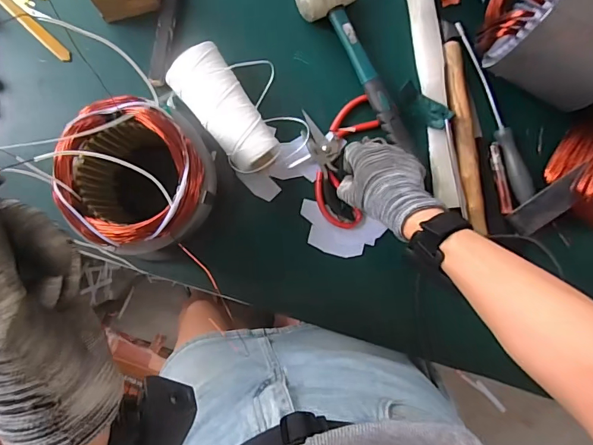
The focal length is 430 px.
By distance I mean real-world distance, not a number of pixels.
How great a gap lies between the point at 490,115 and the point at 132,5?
0.47m

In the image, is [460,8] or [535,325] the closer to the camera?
[535,325]

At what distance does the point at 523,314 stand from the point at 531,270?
0.04 meters

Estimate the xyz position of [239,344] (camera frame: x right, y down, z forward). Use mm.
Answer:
(-84, 171, 604)

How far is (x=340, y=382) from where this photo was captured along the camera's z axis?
458 millimetres

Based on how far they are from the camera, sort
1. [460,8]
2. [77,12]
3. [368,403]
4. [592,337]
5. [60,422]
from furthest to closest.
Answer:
[460,8] → [77,12] → [368,403] → [592,337] → [60,422]

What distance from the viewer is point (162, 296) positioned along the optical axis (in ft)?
3.90

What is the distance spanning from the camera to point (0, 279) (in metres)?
0.14

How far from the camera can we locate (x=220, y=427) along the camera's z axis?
418 millimetres

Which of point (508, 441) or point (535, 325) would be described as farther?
point (508, 441)

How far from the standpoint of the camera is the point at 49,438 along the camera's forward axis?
16.6 centimetres

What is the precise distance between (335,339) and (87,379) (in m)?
0.45

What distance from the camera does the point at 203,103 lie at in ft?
1.66

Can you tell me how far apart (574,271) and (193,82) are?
50.2 centimetres

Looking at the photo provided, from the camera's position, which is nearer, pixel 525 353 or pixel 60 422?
pixel 60 422

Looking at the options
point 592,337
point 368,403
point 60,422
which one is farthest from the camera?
point 368,403

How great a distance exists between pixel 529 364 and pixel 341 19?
422mm

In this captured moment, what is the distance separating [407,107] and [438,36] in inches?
3.79

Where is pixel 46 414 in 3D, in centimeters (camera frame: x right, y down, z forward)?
(-10.3, 7.9, 16.3)

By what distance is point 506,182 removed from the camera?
1.883 ft

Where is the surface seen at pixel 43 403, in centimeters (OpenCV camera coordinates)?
(-10.2, 7.3, 16.0)

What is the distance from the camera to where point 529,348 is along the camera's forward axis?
14.12 inches

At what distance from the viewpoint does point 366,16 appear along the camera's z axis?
572mm
